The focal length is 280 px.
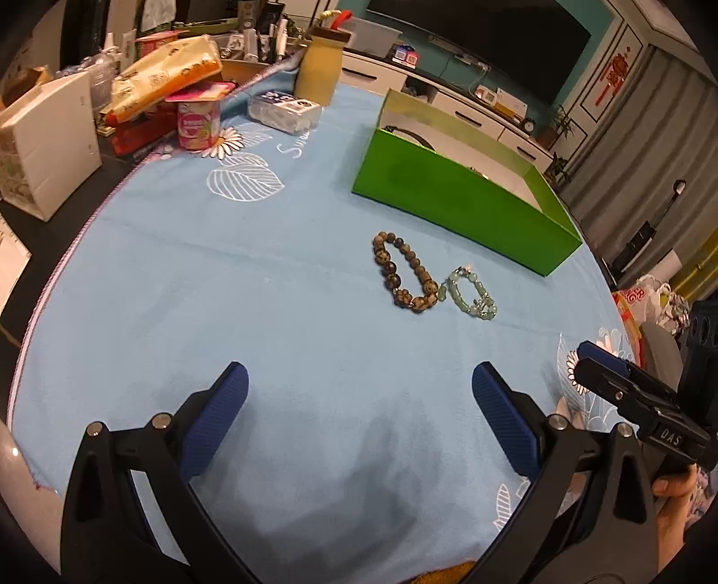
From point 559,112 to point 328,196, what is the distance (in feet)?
8.75

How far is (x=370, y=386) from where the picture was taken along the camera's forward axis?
16.0 cm

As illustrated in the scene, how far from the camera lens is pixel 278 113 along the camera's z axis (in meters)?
0.28

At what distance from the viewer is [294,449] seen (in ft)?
0.41

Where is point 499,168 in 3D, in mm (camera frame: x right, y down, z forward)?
(238, -197, 394)

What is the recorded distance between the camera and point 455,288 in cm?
22.7

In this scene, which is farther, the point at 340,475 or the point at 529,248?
the point at 529,248

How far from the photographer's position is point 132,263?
0.483 ft

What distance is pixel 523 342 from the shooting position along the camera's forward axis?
0.23 m

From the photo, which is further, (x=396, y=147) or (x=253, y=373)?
(x=396, y=147)

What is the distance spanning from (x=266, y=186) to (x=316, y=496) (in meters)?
0.24

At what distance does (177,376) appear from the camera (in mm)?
124

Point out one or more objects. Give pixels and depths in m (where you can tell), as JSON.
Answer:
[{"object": "desk", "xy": [179, 287], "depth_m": 0.153}, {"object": "brown bead bracelet", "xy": [404, 275]}]

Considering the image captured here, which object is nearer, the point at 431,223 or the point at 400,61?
the point at 431,223

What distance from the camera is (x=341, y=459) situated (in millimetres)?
130

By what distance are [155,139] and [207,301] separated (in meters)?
0.23

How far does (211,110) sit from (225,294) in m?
0.20

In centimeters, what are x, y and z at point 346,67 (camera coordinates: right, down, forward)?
(-7.8, -139.0, 136.4)
